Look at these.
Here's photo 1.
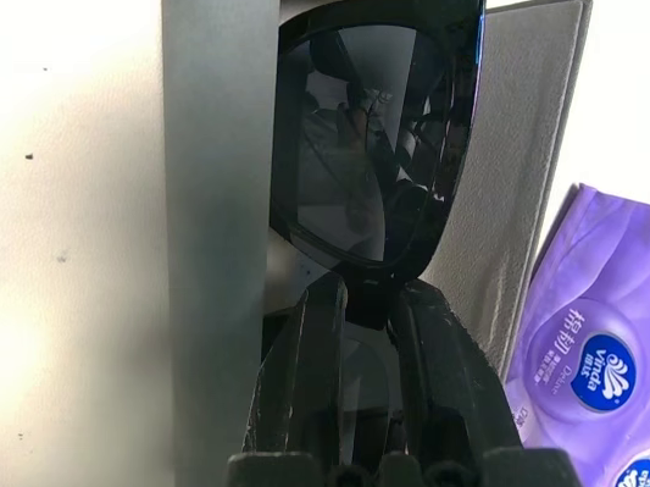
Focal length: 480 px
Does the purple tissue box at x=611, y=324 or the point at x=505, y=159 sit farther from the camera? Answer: purple tissue box at x=611, y=324
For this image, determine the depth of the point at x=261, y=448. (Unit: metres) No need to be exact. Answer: 0.08
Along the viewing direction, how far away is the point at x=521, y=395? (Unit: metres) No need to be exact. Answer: 0.19
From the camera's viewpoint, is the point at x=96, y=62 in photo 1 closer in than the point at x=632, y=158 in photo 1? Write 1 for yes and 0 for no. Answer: 1
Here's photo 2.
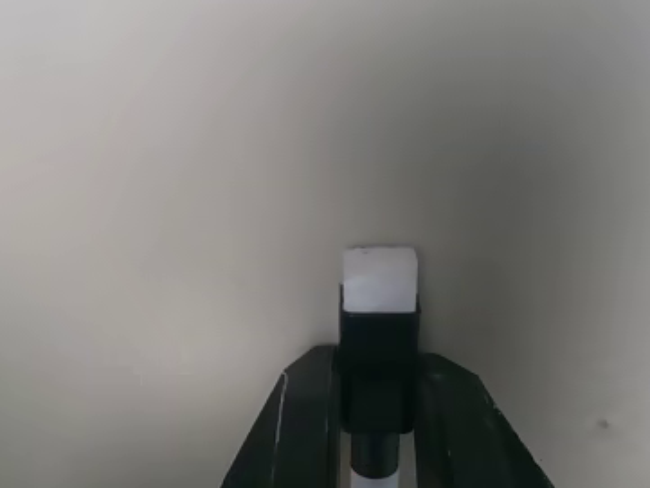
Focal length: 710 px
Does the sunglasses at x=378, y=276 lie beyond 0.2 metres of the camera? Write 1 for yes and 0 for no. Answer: 0
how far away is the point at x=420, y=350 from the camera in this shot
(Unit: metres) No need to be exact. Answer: 0.12
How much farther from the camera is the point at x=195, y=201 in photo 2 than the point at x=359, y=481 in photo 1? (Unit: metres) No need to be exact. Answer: 0.05
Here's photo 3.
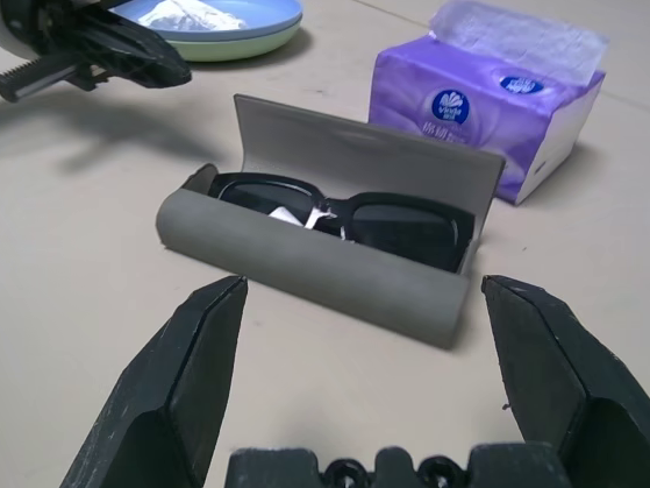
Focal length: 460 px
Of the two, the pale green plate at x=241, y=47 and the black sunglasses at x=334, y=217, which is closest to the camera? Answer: black sunglasses
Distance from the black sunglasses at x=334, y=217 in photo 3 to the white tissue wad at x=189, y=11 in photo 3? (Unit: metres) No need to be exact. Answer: 0.30
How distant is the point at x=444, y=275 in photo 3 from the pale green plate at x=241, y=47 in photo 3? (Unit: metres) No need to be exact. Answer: 0.33
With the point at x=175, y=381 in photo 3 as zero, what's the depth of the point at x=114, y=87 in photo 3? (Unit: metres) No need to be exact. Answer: 0.31
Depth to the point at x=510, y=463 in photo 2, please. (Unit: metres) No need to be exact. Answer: 0.09
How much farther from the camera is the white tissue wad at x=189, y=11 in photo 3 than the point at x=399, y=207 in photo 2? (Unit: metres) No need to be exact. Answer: 0.31
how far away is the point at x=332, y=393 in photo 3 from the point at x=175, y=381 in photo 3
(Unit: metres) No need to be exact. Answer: 0.11
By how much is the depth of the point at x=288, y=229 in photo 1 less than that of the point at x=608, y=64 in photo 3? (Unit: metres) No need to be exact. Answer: 0.38
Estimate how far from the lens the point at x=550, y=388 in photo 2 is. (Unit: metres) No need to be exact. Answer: 0.13
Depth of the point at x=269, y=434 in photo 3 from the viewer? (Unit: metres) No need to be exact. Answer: 0.17
